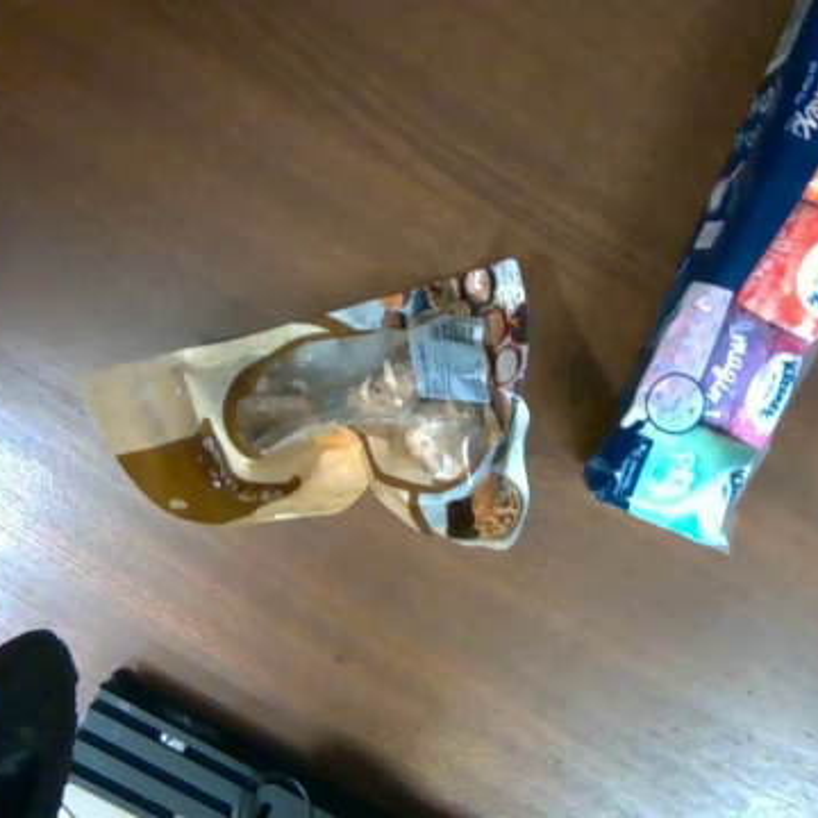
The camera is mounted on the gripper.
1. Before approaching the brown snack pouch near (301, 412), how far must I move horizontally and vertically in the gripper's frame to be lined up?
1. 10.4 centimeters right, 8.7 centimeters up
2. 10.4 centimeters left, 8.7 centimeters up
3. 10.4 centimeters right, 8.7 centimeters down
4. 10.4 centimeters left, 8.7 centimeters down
4
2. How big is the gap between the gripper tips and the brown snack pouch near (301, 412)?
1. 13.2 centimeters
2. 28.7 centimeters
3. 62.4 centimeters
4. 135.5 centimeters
2
